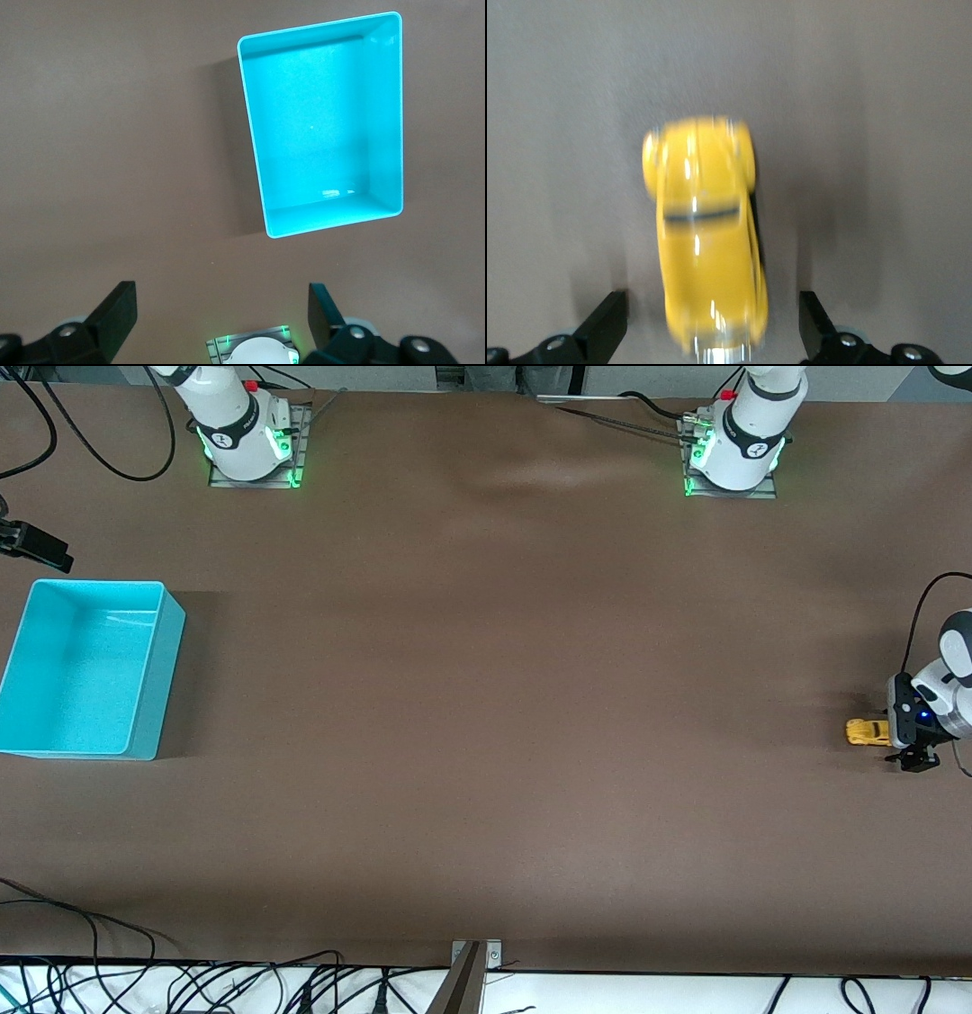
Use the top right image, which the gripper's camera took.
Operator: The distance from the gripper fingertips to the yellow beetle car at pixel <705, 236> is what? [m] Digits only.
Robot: 0.065
